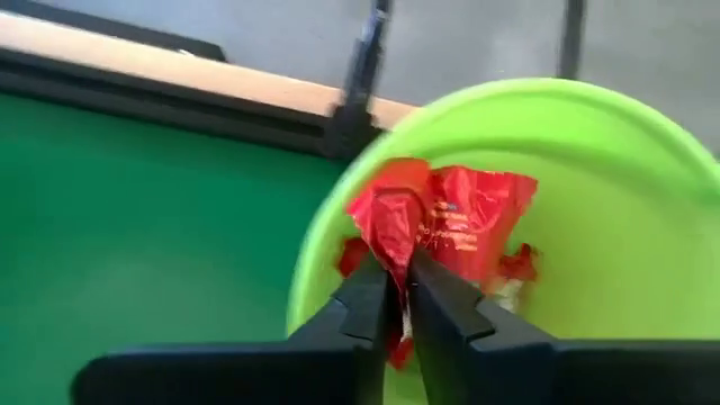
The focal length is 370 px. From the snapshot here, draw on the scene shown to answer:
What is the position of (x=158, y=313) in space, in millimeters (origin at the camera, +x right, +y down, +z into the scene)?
(-112, 60, 195)

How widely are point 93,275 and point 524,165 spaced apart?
0.722 feet

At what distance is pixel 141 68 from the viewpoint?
0.194 meters

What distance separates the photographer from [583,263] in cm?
15.6

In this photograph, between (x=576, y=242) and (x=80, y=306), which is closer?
(x=576, y=242)

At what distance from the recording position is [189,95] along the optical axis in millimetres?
193

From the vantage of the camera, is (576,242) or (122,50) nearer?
(576,242)

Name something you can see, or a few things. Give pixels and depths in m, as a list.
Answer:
- red packet (444, 218): 0.112 m
- green pail (630, 169): 0.128 m

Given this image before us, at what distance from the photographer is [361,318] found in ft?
0.210

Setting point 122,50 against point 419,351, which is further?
point 122,50

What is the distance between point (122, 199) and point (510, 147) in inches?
7.81

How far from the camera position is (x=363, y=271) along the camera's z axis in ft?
0.283

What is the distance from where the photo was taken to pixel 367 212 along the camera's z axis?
0.100 m

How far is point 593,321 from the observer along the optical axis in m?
0.154

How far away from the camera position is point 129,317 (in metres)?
0.193

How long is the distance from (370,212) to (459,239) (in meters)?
0.031

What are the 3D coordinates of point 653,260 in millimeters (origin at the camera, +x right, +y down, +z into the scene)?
(108, 22, 136)

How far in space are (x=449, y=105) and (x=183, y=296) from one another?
0.172 metres
